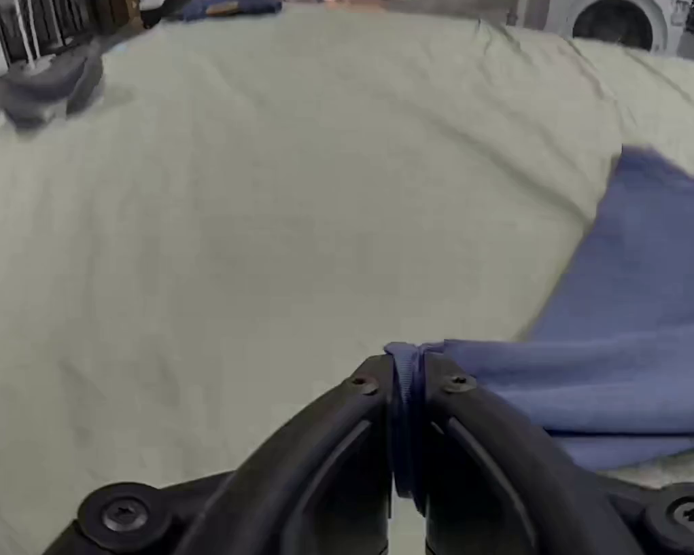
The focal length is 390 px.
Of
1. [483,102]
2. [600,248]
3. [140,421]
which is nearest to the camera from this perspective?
[140,421]

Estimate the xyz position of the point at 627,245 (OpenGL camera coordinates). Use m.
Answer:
(0.218, 0.015, -0.251)

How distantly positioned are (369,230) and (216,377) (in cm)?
14.5

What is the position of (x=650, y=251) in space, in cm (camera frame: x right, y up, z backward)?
(23.7, 0.8, -24.4)

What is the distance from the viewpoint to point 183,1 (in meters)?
2.667

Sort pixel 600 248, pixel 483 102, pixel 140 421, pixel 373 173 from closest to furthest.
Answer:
pixel 140 421 → pixel 600 248 → pixel 373 173 → pixel 483 102

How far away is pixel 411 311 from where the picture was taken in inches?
9.33

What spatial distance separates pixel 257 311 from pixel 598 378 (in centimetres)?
19.3

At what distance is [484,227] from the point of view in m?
0.278

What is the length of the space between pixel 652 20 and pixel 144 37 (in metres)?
1.682

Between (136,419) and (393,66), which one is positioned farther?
(393,66)

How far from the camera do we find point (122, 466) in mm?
177

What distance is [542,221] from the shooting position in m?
0.279

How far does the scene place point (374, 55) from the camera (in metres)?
0.518

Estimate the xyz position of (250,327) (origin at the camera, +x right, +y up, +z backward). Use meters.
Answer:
(-0.058, -0.031, -0.232)

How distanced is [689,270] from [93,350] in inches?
15.86

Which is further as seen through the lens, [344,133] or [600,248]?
[344,133]

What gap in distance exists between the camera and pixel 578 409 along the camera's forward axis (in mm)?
147

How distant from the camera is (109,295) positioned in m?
0.242

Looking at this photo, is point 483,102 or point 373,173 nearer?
point 373,173

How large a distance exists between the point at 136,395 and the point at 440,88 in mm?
452

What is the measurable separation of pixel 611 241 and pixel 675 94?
1.598 feet

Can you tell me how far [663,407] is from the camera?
14.1 cm
